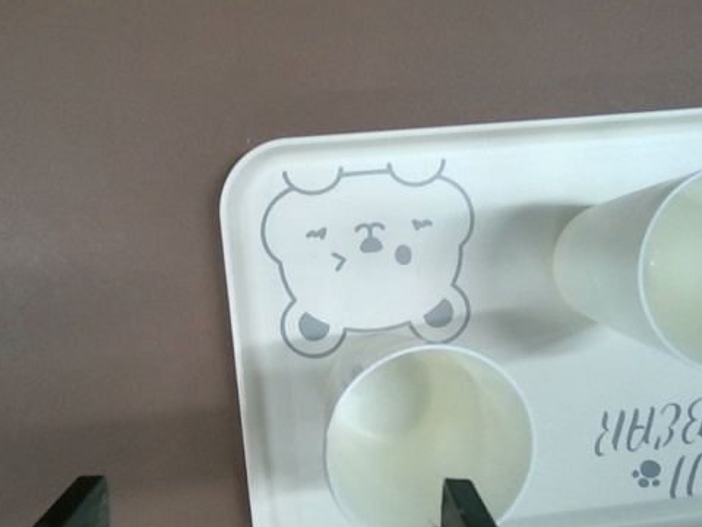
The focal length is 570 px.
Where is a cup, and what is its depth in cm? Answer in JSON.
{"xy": [667, 262], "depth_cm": 27.7}
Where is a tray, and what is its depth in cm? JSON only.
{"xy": [654, 445], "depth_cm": 29.8}
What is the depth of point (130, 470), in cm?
27.9
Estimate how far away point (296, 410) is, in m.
0.28
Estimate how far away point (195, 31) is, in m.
0.26
